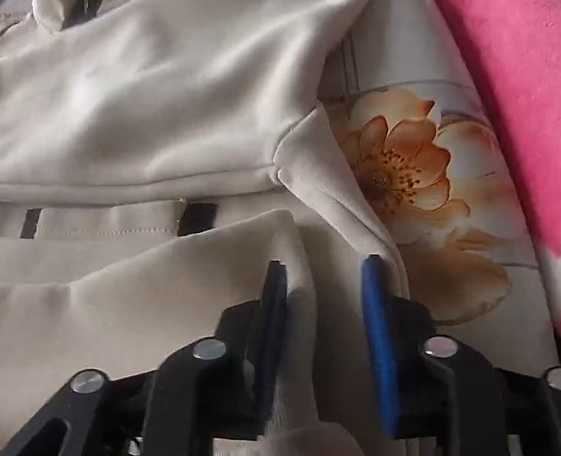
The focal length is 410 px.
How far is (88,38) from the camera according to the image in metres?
0.264

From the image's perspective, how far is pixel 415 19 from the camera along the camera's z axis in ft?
0.679

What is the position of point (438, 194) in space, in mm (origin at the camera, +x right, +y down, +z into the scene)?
(60, -12, 147)

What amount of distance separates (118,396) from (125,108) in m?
0.168

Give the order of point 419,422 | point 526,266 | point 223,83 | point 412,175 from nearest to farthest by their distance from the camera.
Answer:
point 419,422 < point 526,266 < point 412,175 < point 223,83

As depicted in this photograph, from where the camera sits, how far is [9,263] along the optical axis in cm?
19.0

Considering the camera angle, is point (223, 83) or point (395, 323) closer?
point (395, 323)

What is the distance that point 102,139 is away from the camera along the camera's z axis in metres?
0.199

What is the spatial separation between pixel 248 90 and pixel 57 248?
0.420 feet

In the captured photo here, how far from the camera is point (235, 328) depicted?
9.2 centimetres

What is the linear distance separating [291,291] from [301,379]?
3.0cm

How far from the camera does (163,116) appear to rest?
19.8cm

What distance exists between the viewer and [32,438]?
0.188 ft

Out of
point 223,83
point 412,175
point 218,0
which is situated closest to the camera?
point 412,175

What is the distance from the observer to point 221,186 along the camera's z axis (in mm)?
175

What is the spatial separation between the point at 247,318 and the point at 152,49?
208 millimetres

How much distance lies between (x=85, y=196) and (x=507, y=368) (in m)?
0.204

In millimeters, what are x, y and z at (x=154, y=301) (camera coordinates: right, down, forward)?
(-48, 29, 148)

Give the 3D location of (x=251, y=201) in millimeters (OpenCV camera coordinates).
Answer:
(-13, -11, 177)

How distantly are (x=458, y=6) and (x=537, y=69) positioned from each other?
0.101m

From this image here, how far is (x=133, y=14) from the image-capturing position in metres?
0.253

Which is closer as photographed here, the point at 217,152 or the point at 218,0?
the point at 217,152

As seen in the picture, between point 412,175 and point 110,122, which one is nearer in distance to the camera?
point 412,175
